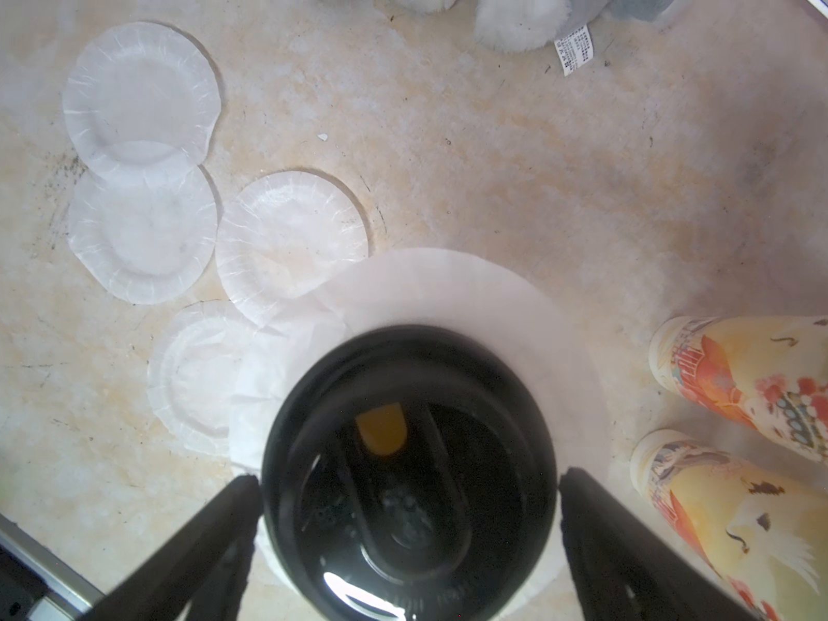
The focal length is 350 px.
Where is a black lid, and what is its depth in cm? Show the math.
Pixel: (411, 533)
Opposite edges: (262, 473), (555, 473)
Apparent size = 555 - 262 = 293 px
Actual size ~ 7.9 cm
Distance = focal length * actual size / apparent size = 350 * 7.9 / 293 = 9.4 cm
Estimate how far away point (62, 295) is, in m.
0.277
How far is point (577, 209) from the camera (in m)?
0.282
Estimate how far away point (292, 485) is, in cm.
8.9
